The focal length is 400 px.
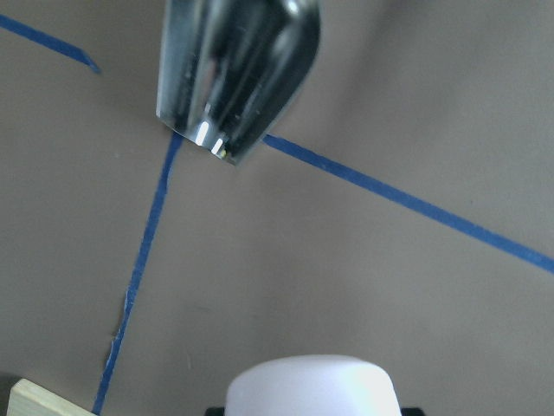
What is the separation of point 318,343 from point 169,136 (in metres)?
0.220

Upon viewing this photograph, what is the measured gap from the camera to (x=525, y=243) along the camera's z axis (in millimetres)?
293

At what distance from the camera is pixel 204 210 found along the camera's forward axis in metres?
0.336

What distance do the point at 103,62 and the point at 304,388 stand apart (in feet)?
0.946

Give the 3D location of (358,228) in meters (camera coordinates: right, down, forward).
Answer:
(0.063, 0.017, 0.315)

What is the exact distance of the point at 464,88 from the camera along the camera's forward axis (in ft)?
0.876

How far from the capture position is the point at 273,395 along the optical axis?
12.0cm

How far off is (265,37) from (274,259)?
0.174m

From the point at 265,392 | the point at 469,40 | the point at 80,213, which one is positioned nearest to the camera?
the point at 265,392

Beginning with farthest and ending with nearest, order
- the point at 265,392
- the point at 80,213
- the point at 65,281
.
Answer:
the point at 65,281 > the point at 80,213 > the point at 265,392

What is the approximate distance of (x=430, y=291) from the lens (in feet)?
1.051

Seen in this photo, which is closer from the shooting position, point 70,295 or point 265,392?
point 265,392

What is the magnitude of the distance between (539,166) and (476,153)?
0.042 m

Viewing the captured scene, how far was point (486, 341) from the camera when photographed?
325 mm

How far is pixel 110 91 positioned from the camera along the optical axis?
315mm

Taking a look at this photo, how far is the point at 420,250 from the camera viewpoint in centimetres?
31.1

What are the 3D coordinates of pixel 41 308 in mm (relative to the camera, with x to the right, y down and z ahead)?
(-242, 104, 409)

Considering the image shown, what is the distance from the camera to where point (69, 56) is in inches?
12.26

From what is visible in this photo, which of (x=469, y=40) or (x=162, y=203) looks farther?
(x=162, y=203)

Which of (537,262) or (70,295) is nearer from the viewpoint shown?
(537,262)

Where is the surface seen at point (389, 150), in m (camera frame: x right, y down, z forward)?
(0.080, -0.041, 0.290)

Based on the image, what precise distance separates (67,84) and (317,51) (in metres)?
0.202

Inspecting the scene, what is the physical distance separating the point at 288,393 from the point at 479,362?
0.920 ft
